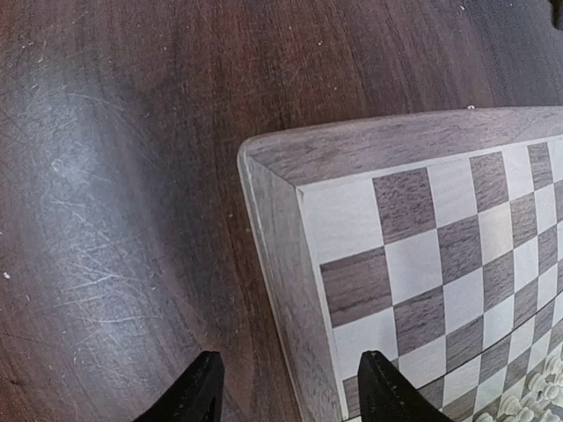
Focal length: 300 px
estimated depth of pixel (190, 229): 5.3 in
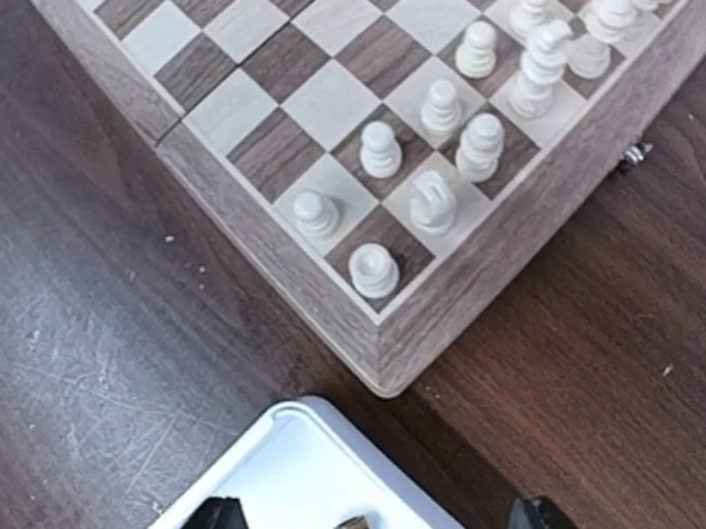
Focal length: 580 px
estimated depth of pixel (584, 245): 9.3 in
